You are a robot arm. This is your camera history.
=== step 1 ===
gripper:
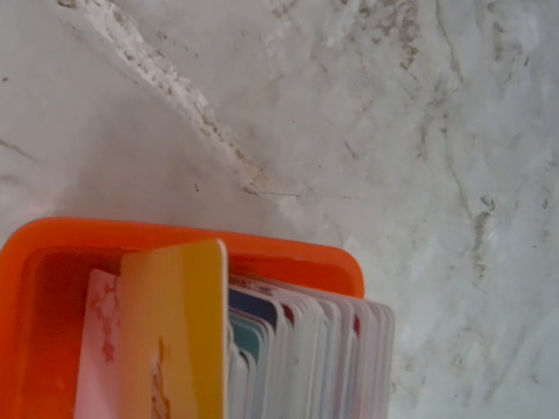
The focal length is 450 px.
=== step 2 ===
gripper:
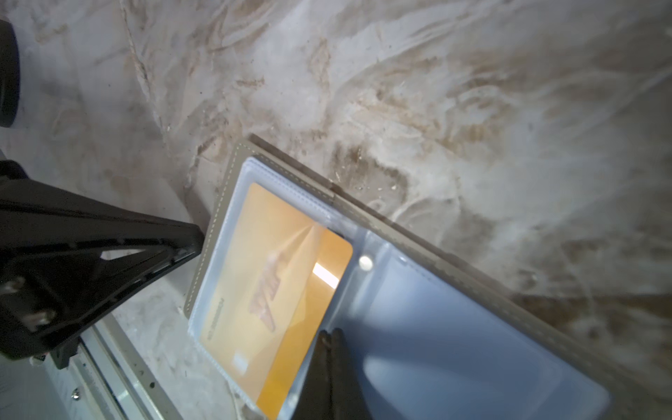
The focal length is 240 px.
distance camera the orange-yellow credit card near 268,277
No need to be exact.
roughly 10 centimetres
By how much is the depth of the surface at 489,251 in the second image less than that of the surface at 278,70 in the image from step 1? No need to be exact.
9 centimetres
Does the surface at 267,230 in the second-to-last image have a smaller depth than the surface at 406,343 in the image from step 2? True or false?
false
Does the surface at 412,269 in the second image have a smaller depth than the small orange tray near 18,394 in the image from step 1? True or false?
true
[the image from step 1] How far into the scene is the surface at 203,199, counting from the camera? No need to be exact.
roughly 15 centimetres
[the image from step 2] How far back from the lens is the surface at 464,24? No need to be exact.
roughly 8 centimetres
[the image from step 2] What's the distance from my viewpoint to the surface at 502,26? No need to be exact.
roughly 7 centimetres
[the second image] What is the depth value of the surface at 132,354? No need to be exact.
roughly 18 centimetres
